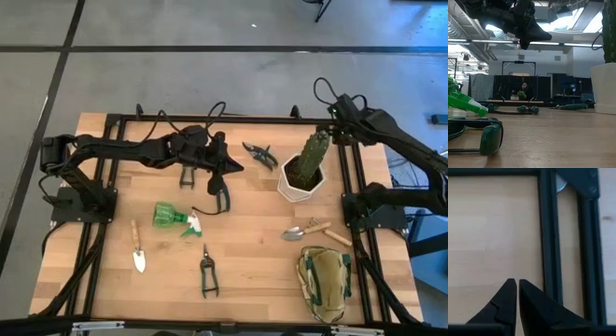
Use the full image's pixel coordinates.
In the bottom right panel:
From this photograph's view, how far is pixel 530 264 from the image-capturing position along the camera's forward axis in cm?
24.6

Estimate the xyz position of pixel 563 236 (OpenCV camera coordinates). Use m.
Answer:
(0.042, -0.022, 0.260)

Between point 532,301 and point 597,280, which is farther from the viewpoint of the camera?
point 597,280

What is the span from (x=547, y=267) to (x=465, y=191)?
14.9 centimetres

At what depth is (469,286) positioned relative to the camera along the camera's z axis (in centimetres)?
22.6

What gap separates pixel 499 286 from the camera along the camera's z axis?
0.771ft

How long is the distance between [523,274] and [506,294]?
6.40 inches

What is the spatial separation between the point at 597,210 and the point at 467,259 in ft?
0.59

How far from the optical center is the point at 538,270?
0.814 feet

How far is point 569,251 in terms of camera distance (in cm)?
26.0

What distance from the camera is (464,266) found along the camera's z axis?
0.23m

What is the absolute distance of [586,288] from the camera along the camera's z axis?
0.25 meters

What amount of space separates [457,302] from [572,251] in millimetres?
170

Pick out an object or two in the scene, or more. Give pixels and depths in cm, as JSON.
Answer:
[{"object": "black frame rail", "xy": [547, 241], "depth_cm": 23.8}]

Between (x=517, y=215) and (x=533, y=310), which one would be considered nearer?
(x=533, y=310)

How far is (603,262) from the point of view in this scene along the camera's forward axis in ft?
0.88

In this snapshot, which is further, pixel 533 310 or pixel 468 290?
pixel 468 290

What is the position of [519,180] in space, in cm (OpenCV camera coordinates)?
(-1.7, -9.9, 25.2)
